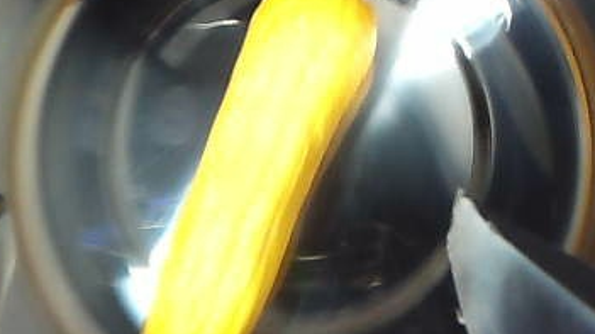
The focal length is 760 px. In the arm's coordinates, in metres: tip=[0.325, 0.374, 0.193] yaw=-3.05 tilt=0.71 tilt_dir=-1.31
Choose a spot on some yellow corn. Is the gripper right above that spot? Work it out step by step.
Yellow corn: at (261, 172)
Spot straight below the gripper: (273, 256)
Offset right in the image: about -0.002 m
Offset up in the image: about 0.022 m
Image right, in the arm's axes = (cos(yaw), sin(yaw)) = (cos(-3.05), sin(-3.05)) = (-0.996, -0.091)
Image up, in the arm's axes = (-sin(yaw), cos(yaw)) = (0.091, -0.996)
Move = offset right * image right + offset up * image up = -0.002 * (-0.996, -0.091) + 0.022 * (0.091, -0.996) = (0.004, -0.022) m
New position = tip + move = (0.325, 0.374) + (0.004, -0.022) = (0.329, 0.352) m
Length of the move = sqrt(0.004^2 + (-0.022)^2) = 0.022 m
Lined up (within 0.02 m)? 0.022 >= 0.02, so no
